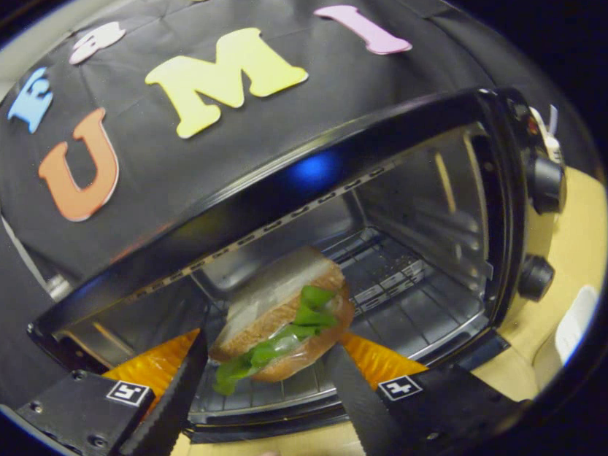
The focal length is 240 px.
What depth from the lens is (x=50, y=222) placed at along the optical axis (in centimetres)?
40.0

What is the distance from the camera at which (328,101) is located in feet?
1.60

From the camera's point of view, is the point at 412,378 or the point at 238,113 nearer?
the point at 412,378

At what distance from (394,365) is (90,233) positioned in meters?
0.71

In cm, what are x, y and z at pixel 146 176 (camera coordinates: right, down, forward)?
(-36.0, -14.6, 44.9)

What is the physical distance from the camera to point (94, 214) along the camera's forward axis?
436 mm

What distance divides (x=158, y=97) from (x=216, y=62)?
6.97 inches

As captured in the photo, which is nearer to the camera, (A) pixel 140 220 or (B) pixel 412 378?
(B) pixel 412 378

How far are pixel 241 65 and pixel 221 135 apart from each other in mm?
228

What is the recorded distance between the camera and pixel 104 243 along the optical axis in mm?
457

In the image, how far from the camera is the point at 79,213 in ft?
1.39

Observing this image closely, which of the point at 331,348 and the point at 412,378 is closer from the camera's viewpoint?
the point at 412,378

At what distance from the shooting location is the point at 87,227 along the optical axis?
1.432ft

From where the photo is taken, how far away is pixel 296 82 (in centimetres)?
46.5

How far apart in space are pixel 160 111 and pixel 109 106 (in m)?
0.17

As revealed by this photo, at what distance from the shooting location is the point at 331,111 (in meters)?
0.49

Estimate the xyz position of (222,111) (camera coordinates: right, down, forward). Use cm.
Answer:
(-16.9, -30.7, 45.3)
